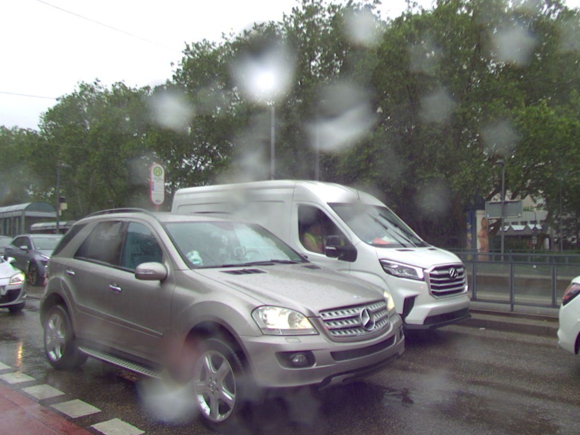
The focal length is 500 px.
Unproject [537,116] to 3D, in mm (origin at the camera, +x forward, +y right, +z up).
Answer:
(28914, 14789, 5831)

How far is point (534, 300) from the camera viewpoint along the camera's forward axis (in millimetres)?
9663

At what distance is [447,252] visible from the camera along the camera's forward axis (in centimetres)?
738

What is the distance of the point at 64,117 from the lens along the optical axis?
64497 millimetres

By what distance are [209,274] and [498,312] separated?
20.0 feet

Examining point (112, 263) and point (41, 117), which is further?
point (41, 117)

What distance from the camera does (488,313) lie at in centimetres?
853

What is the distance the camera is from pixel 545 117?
28.1 m

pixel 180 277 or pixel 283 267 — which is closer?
pixel 180 277

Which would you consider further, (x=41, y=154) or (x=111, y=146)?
(x=41, y=154)

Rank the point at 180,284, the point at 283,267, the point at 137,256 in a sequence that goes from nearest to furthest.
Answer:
the point at 180,284
the point at 283,267
the point at 137,256

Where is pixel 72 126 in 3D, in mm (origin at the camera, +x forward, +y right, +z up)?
(68808, -28807, 11678)

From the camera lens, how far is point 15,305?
997cm

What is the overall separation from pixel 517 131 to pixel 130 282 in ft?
105

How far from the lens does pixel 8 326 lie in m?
9.14

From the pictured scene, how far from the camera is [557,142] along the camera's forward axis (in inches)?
1166

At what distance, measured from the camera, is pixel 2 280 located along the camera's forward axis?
9906mm

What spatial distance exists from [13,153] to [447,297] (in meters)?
83.4

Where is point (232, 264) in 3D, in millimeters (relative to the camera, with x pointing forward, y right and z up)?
(4751, -536, -430)

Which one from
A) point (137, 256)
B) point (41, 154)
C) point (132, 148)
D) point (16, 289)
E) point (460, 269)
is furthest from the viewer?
point (41, 154)

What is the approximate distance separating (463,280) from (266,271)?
3737mm

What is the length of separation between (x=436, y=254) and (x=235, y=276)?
12.4 ft

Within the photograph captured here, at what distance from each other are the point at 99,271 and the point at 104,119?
5329 centimetres
